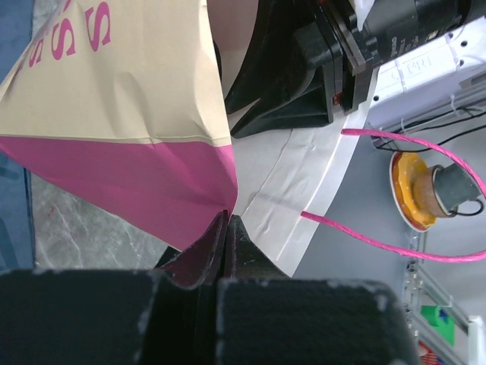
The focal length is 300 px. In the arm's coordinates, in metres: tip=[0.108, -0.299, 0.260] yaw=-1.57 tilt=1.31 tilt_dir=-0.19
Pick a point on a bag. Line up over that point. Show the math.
Bag: at (112, 106)
Spot straight below the gripper: (111, 261)
Error right in the image: about -0.063 m
Error up in the image: about 0.042 m
Image right, in the arm's axes = (cos(yaw), sin(yaw)) = (cos(-1.57), sin(-1.57)) = (0.001, -1.000)
Image up, in the arm's axes = (-sin(yaw), cos(yaw)) = (1.000, 0.001)
Move = error right * image right + error up * image up = -0.063 * (0.001, -1.000) + 0.042 * (1.000, 0.001) = (0.042, 0.063) m
Goal = tip + move = (0.108, -0.299) + (0.042, 0.063) = (0.150, -0.236) m
Length of the move = sqrt(0.042^2 + 0.063^2) = 0.076 m
Already lined up (within 0.02 m)? 0.076 >= 0.02, so no
